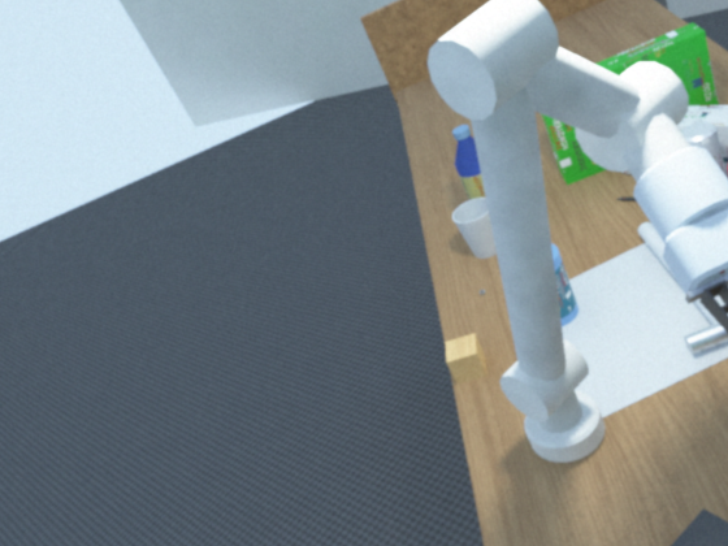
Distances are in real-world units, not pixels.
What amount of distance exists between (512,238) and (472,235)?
2.011ft

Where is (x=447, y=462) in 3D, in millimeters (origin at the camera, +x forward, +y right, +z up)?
(2321, 255, -571)

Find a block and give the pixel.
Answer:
(466, 359)

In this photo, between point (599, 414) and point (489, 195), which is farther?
point (599, 414)

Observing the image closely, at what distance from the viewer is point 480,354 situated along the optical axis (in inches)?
44.96

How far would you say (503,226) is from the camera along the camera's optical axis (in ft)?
2.421

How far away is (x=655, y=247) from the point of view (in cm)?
117.3

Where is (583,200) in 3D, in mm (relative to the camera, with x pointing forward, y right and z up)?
(1399, 398, 130)

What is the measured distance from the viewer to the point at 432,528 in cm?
215.0

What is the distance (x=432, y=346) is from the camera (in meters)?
2.794

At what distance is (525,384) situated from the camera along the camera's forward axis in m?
0.893

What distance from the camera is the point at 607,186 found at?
140.2 centimetres

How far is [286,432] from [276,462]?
0.135m

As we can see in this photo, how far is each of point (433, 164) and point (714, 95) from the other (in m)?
0.616

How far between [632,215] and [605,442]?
490 millimetres

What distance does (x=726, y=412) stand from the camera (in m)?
0.914
